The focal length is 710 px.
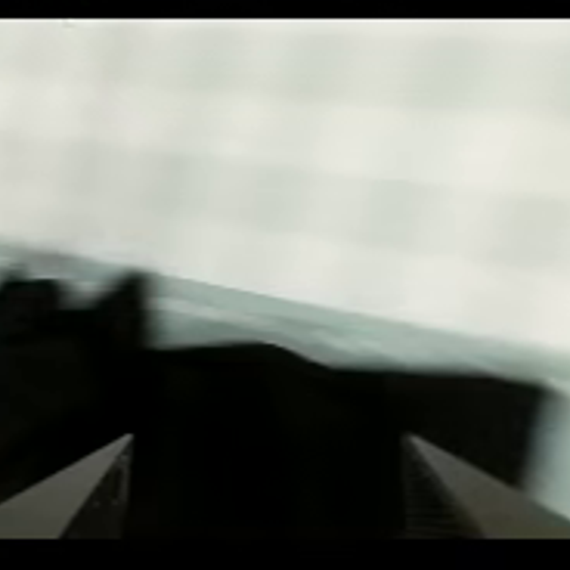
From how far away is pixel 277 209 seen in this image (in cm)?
43.7

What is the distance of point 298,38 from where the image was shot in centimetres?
42.9

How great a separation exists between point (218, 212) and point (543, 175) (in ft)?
0.641

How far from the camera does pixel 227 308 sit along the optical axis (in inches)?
17.88

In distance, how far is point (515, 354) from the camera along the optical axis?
0.374 meters

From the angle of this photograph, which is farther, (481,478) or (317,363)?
(317,363)

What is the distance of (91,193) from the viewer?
1.649 ft

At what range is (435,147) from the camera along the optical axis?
1.289 feet

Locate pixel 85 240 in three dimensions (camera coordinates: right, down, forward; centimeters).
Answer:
(-14.3, -3.2, 50.7)

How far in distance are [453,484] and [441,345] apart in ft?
0.785

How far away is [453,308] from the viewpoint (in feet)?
1.278

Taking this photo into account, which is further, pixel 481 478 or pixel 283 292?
pixel 283 292

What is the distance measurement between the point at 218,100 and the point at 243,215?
75 mm

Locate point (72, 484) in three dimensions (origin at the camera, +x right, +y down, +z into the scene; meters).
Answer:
(-0.047, 0.044, 0.154)

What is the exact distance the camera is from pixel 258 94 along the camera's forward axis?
0.442 metres

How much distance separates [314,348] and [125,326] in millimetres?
128

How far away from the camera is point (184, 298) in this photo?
469 millimetres

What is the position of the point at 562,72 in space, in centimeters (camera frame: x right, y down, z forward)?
(13.6, -10.4, 36.1)

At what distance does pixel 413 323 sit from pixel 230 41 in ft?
0.690

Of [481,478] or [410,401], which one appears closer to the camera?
[481,478]

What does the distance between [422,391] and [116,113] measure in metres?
0.280
